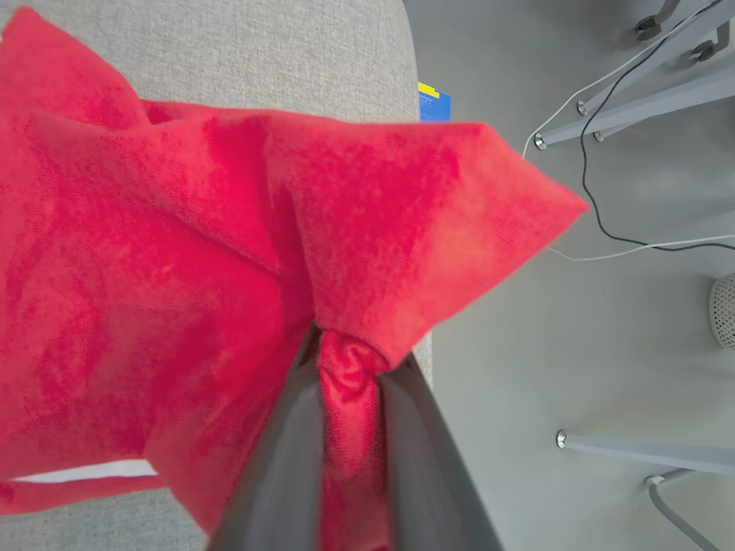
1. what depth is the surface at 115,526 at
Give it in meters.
around 0.153 m
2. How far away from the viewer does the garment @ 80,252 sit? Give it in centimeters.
around 12.0 cm
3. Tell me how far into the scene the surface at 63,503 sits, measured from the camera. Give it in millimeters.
around 135 mm
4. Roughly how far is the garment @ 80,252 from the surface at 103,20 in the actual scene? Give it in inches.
around 4.9 in
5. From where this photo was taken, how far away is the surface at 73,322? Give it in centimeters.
around 12.1 cm
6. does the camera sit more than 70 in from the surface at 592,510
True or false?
false
